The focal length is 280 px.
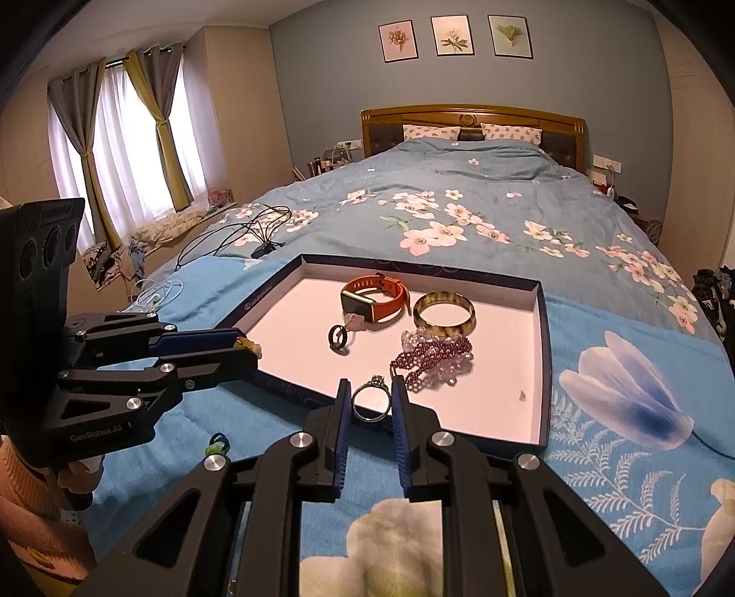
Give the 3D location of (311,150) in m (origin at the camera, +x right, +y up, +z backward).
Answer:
(-0.592, 1.705, -2.468)

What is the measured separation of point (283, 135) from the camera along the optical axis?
7.915ft

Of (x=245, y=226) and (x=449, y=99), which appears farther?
(x=449, y=99)

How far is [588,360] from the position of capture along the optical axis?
0.658 feet

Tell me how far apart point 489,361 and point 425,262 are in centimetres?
30.6

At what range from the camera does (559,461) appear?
0.143 meters

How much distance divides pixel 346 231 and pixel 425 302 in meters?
0.381

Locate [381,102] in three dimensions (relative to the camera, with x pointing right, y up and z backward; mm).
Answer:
(99, 1828, -1878)

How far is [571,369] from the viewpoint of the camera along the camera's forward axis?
0.198 m

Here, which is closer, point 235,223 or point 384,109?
point 235,223

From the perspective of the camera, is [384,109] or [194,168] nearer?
[384,109]

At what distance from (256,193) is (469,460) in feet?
9.532

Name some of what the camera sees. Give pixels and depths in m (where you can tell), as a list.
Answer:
- silver ring [371, 400]
- headboard [469, 120]: 1.614 m

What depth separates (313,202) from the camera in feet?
3.439

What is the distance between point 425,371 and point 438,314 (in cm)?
7.7

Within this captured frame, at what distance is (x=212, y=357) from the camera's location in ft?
0.415

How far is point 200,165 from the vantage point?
82.37 inches

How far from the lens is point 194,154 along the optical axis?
1.984 meters
